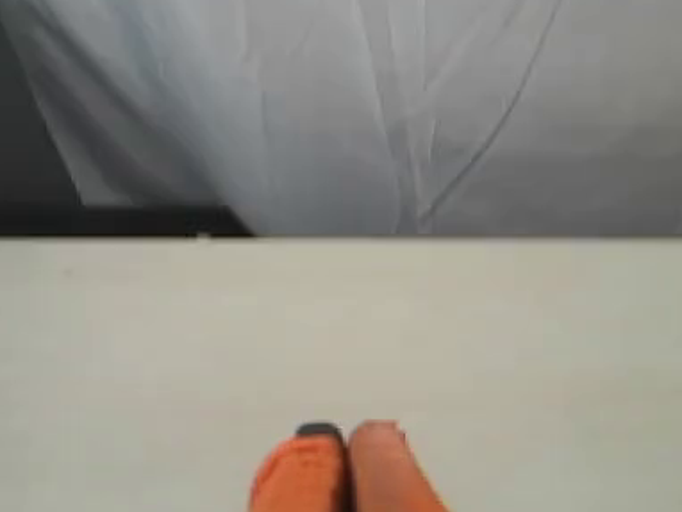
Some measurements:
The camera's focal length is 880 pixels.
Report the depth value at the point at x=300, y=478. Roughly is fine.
Estimated at 10 centimetres.
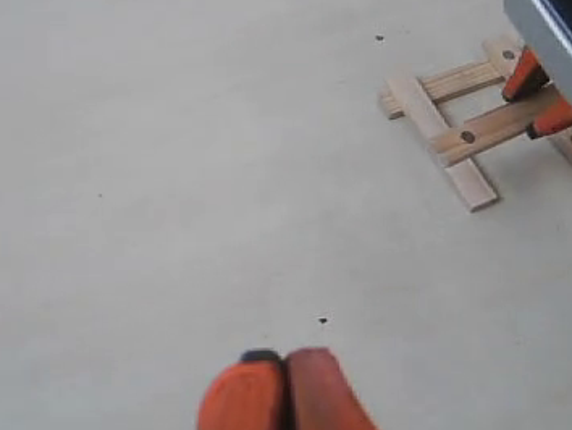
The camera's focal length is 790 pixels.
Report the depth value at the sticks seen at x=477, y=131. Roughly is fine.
Estimated at 46 centimetres.
